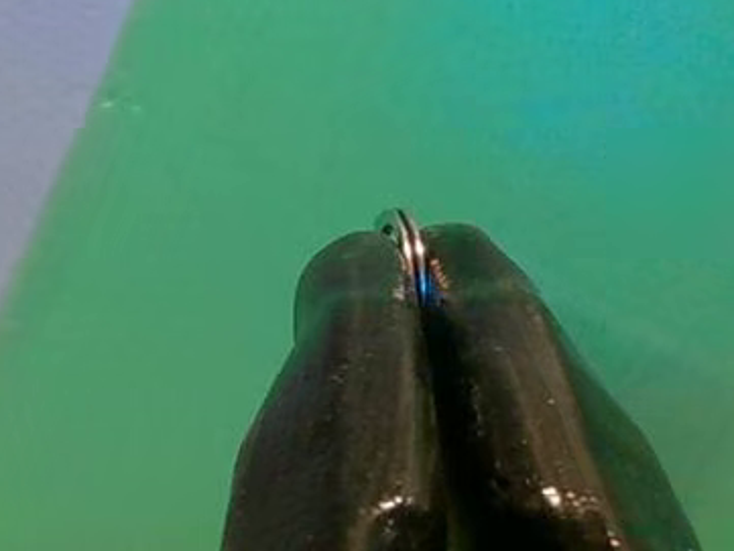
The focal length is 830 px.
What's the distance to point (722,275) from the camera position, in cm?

12.1 centimetres

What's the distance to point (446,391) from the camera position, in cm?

7.2 centimetres

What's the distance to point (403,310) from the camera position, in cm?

7.3 centimetres

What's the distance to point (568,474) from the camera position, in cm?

6.2 centimetres

